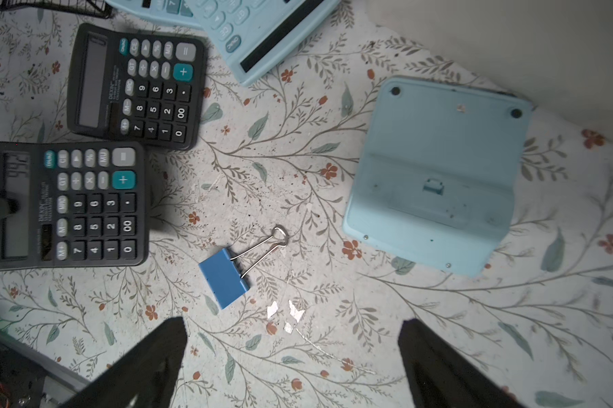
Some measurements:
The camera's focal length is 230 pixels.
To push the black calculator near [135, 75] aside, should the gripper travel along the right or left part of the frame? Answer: Left.
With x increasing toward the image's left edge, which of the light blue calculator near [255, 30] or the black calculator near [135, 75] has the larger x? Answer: The black calculator.
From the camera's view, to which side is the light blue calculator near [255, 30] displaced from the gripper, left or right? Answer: Left.
